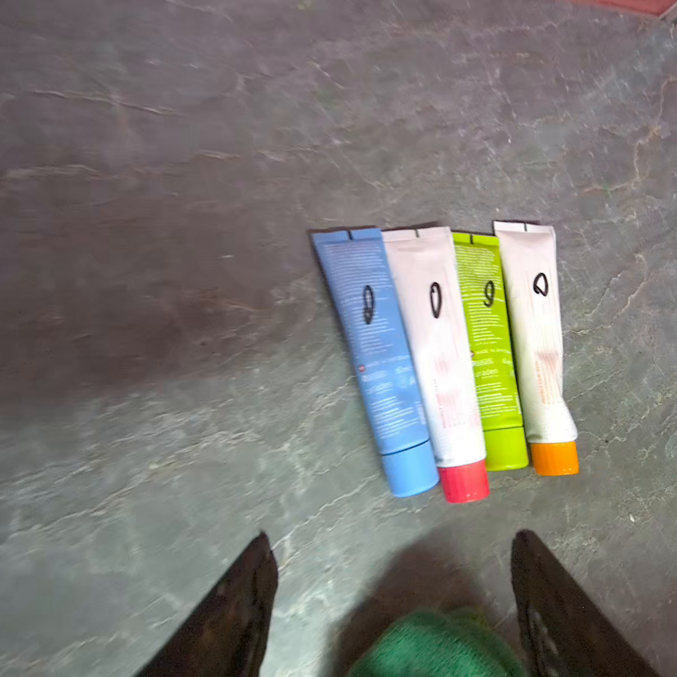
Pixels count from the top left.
> Let me know the depth of the green cloth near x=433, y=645. [centimeters]
18.4
> vertical gripper-frame offset to the small blue plastic toothpaste tube near x=350, y=252? [centimeters] Positive means down.
-2.6
> Please state the horizontal and vertical adjustment that aligns the gripper's axis with the green cloth. [centimeters] Count right and down as positive.
1.9, 12.0
